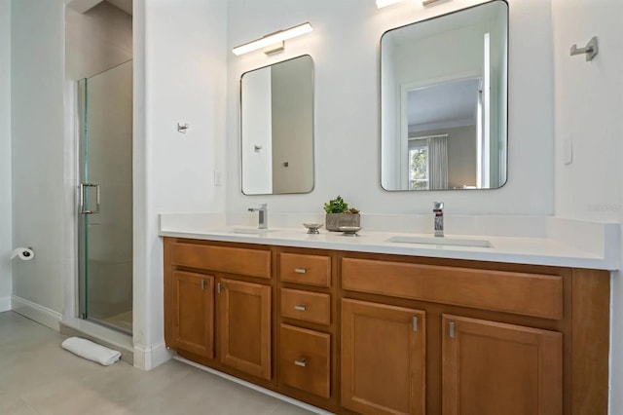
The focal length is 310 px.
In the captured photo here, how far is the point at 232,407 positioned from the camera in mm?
1543

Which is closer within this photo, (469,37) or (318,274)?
(318,274)

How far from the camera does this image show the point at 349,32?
1964 mm

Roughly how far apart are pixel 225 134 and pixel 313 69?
2.80 feet

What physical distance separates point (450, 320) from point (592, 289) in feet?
1.40

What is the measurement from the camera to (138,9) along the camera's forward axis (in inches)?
75.5

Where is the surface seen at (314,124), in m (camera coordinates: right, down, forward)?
(0.02, -0.55, 2.09)

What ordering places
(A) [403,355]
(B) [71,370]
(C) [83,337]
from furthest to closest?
(C) [83,337], (B) [71,370], (A) [403,355]

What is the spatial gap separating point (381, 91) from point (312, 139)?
1.72ft

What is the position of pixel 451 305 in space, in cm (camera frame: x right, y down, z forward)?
(51, 36, 115)

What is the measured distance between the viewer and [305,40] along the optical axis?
7.00ft

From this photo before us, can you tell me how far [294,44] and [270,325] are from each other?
71.9 inches

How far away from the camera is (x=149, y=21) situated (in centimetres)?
189

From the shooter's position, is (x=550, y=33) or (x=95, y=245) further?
(x=95, y=245)

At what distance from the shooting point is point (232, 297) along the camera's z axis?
1.69 metres

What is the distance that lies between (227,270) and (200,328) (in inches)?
16.8

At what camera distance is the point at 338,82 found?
2012 millimetres

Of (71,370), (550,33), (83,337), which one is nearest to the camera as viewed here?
(550,33)

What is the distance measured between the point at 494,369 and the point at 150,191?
193cm

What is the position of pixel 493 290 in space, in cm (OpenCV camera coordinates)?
(62, 28, 107)

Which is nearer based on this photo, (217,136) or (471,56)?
(471,56)

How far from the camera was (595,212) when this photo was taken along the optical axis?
106cm

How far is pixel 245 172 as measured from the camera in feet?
7.88
